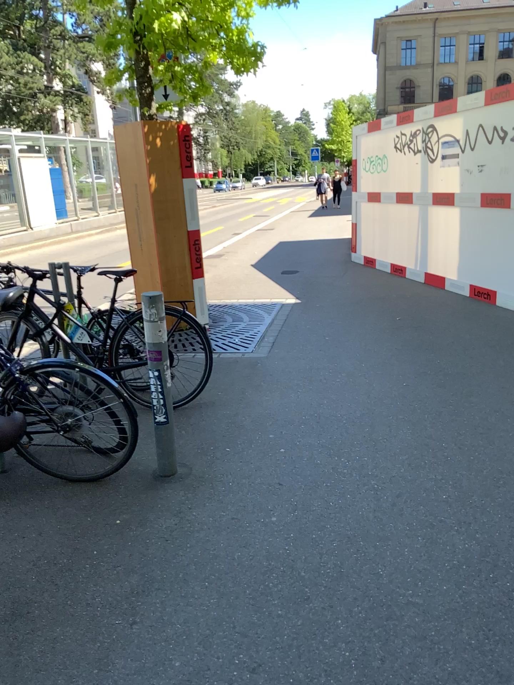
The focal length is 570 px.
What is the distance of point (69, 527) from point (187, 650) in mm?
965

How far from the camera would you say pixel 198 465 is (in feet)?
9.90

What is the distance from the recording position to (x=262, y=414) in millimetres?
3607

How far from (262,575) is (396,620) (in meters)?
0.51

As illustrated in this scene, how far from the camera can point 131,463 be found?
10.2ft

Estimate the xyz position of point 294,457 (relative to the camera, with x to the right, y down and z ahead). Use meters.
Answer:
(0.19, 0.62, 3.03)

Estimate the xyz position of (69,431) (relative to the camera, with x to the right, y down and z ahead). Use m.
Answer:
(-0.98, 0.47, 2.97)

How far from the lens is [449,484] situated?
8.71 ft

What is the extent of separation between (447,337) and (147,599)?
363 centimetres

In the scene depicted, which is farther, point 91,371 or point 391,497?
point 91,371

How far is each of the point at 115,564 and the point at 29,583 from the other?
1.06 feet

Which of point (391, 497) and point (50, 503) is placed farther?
point (50, 503)

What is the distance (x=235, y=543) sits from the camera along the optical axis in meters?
2.35

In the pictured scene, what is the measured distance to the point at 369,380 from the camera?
13.3 feet

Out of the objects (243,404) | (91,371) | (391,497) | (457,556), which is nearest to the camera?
(457,556)

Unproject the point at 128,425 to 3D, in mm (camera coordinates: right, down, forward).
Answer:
(-643, 422, 2834)

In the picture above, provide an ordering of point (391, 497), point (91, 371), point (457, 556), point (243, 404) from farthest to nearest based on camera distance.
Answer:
point (243, 404)
point (91, 371)
point (391, 497)
point (457, 556)

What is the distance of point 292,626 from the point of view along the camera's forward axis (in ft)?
6.22

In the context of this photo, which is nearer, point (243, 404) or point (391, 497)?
point (391, 497)

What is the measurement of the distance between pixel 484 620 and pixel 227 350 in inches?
134

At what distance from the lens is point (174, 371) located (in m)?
4.44

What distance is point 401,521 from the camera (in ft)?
7.88

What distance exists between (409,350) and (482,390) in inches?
37.4
